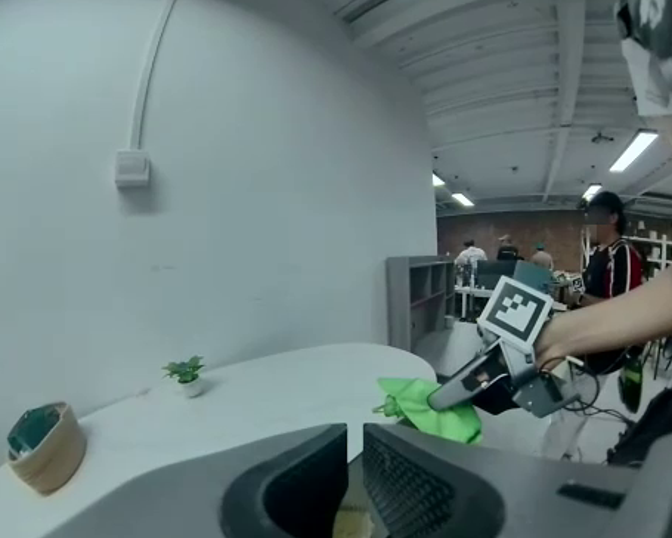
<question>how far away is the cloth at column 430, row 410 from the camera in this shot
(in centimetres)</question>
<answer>23.7</answer>
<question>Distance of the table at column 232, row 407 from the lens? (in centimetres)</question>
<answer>40.4</answer>
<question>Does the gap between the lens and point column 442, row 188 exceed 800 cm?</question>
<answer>no</answer>
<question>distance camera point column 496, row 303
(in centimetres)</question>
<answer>21.1</answer>
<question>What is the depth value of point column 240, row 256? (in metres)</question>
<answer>0.695</answer>
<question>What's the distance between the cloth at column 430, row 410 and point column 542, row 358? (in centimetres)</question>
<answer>15.4</answer>
